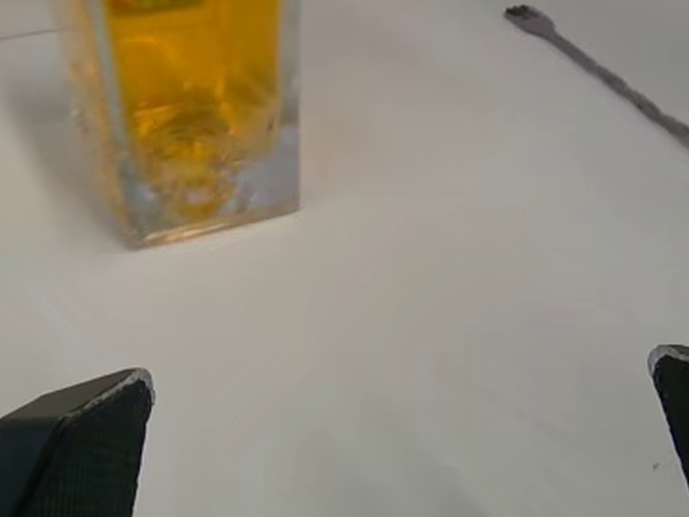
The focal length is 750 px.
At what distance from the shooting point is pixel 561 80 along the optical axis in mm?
305

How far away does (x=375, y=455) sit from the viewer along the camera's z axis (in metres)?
0.153

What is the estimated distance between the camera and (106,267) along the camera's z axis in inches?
7.88

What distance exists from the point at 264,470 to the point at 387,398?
0.033m

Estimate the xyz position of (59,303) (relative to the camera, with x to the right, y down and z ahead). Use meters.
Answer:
(-0.073, 0.012, 0.188)

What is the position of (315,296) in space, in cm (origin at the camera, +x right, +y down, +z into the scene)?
(-0.8, 1.0, 19.4)

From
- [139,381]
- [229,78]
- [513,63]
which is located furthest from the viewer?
[513,63]

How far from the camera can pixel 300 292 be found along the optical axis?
0.195m

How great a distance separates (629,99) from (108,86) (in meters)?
0.202

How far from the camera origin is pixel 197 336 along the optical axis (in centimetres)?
18.0

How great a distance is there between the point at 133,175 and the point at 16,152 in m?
0.078

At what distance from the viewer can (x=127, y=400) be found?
9.2cm

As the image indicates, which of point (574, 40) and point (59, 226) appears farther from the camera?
point (574, 40)

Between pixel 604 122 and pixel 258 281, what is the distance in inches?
6.00

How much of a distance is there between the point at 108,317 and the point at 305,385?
5.4cm

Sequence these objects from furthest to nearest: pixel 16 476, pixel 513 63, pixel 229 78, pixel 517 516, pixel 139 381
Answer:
pixel 513 63
pixel 229 78
pixel 517 516
pixel 139 381
pixel 16 476

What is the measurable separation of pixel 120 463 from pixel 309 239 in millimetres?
132

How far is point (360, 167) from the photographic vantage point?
24.7 centimetres

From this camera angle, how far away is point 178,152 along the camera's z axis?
0.198 m

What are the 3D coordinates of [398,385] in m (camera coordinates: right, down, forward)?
(0.012, 0.029, 0.169)

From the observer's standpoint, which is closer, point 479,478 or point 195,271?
point 479,478

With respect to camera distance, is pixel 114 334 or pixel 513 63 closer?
pixel 114 334

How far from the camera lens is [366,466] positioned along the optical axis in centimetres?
15.0
